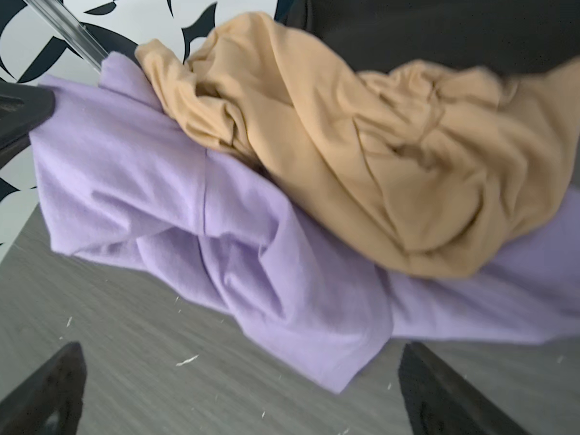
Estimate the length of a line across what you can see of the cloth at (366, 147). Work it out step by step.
Actual size: about 24.7 cm
Edge pixels: (180, 125), (571, 172)
Size in the image = sqrt((571 - 180)^2 + (172 - 125)^2) = 394 px
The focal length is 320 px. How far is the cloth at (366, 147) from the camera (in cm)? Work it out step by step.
Depth = focal length * actual size / size in the image = 320 * 24.7 / 394 = 20.1 cm
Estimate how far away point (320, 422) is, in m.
0.22
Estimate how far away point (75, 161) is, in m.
0.18
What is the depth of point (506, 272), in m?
0.21
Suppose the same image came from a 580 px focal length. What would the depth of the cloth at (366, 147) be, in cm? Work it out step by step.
Depth = focal length * actual size / size in the image = 580 * 24.7 / 394 = 36.4 cm
